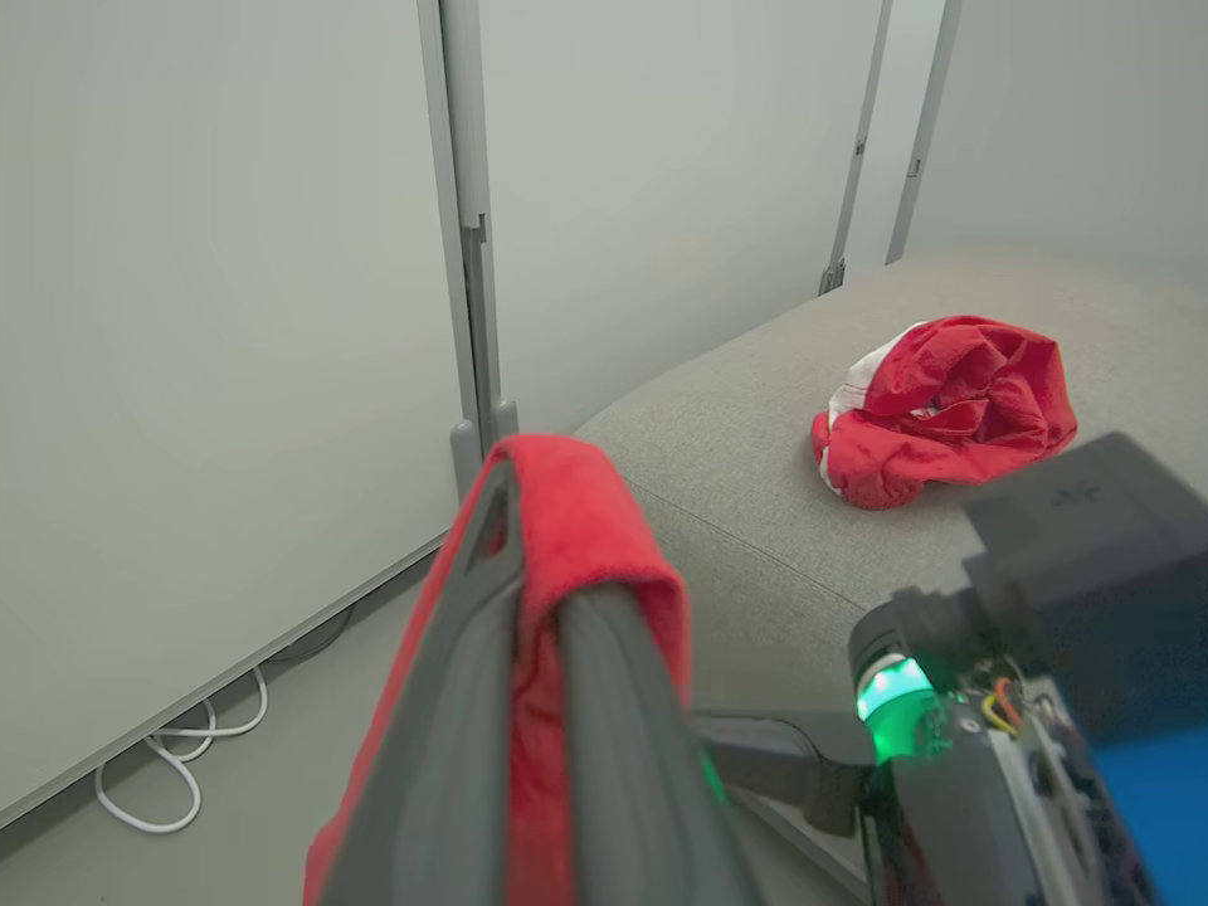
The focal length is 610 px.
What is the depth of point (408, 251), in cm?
67.7
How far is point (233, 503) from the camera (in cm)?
63.0
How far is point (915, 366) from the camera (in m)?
0.454
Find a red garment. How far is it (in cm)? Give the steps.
Location: (949, 413)
Edge pixels: (812, 441), (1064, 373)
Span in pixels = sqrt((1064 - 812)^2 + (441 - 373)^2) = 261 px
Real span: about 19.4 cm
Depth = focal length * real span / span in pixels = 610 * 19.4 / 261 = 45.3 cm
